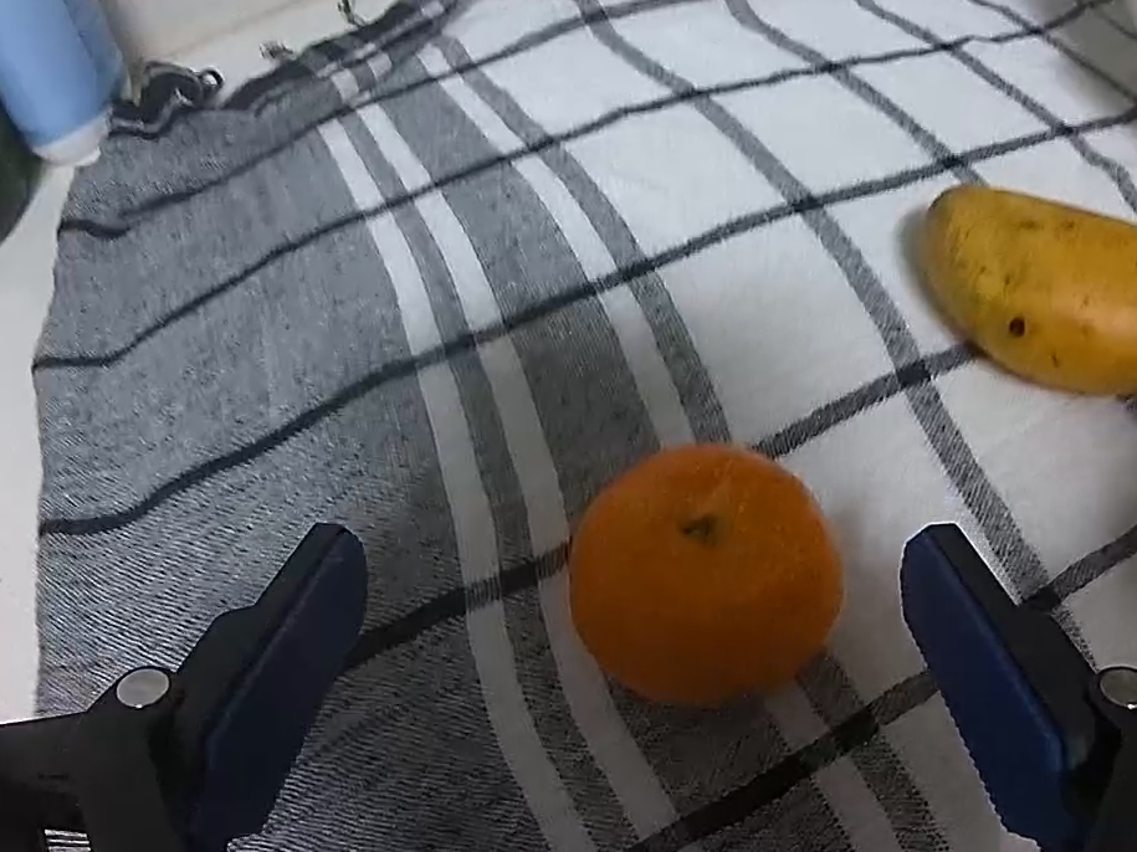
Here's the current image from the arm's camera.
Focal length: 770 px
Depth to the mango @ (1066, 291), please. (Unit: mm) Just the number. 149
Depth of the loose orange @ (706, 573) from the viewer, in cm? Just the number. 11.2
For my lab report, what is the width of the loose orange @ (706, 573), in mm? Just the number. 46
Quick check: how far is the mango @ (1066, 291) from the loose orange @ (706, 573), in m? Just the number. 0.102
